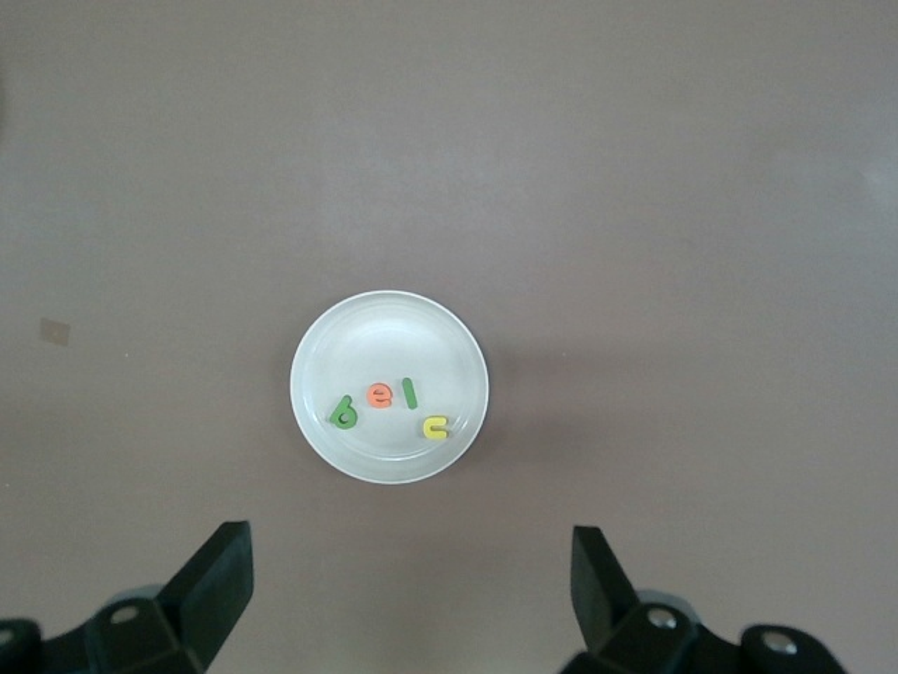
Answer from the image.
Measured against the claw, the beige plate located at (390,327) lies left.
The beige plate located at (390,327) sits 55.7 cm from the camera.
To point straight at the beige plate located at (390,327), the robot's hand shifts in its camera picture up.
